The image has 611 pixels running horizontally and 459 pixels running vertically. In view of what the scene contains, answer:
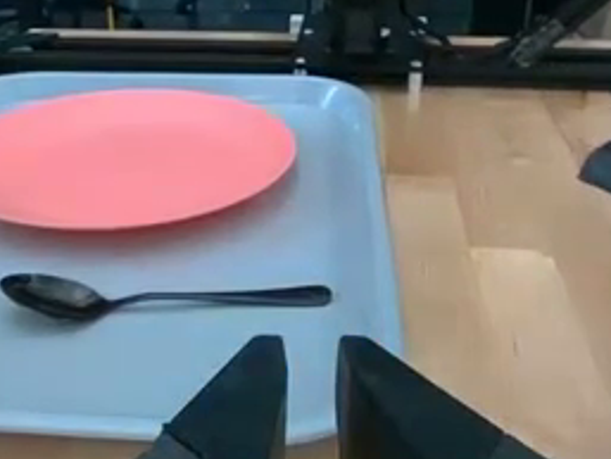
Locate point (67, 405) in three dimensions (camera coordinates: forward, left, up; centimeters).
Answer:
(33.7, 10.7, -7.9)

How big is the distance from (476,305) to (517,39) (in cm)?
40.0

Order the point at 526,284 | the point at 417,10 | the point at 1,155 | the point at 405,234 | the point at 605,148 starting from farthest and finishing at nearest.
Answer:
the point at 417,10, the point at 1,155, the point at 405,234, the point at 526,284, the point at 605,148

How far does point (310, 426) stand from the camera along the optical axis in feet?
0.993

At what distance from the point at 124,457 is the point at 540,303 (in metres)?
0.238

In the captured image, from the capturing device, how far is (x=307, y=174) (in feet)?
1.841

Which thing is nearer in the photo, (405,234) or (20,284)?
(20,284)

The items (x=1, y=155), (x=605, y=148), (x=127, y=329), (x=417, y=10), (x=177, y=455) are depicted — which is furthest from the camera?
(x=417, y=10)

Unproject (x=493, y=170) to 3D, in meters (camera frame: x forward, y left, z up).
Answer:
(0.579, -0.136, 0.043)

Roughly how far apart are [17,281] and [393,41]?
0.473m

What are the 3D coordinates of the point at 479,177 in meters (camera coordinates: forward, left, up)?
(0.566, -0.122, 0.037)

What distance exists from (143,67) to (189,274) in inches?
14.54

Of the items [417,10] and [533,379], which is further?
[417,10]

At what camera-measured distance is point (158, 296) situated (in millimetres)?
408

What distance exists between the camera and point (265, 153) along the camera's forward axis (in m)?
0.569

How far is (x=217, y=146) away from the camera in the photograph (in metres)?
0.593

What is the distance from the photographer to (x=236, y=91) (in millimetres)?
683

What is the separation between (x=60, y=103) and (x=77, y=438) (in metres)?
0.377

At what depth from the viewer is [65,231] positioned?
47.7 centimetres

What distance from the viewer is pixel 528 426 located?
343mm

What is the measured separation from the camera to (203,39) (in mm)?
820

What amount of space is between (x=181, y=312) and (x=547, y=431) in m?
0.185

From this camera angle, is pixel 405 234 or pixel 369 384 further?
pixel 405 234
